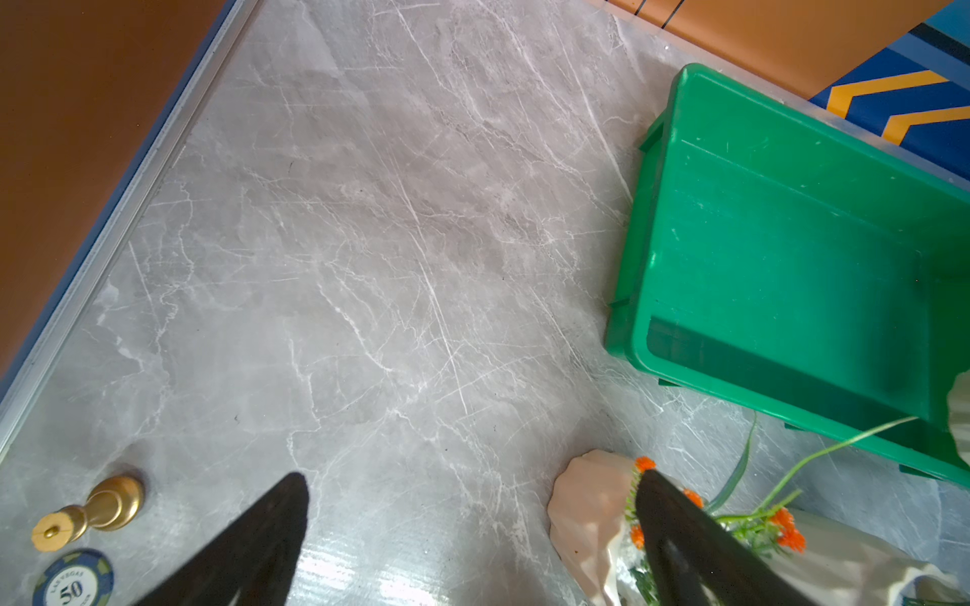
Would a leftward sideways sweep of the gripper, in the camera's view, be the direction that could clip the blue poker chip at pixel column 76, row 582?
yes
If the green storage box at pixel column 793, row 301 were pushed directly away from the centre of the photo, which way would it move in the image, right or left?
right
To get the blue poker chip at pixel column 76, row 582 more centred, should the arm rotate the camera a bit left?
yes
